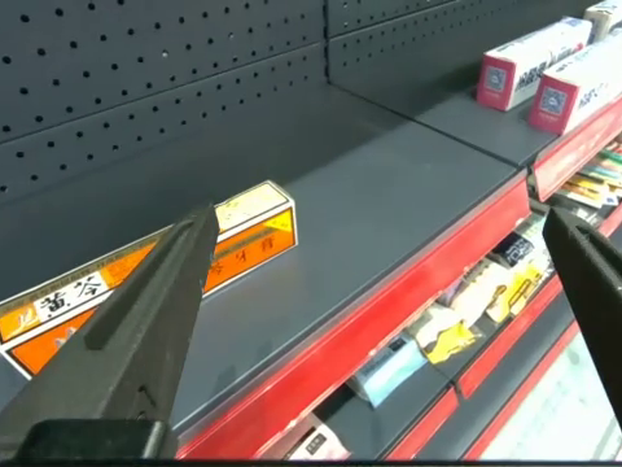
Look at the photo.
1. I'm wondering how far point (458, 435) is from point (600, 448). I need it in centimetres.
They're about 43.0 cm apart.
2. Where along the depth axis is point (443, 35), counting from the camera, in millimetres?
716 mm, roughly.
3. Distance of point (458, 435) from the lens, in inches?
Depth: 38.9 in.
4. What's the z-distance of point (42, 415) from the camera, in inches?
The camera is 2.7 in from point (42, 415).
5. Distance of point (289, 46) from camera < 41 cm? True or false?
False.
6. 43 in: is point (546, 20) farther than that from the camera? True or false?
False.
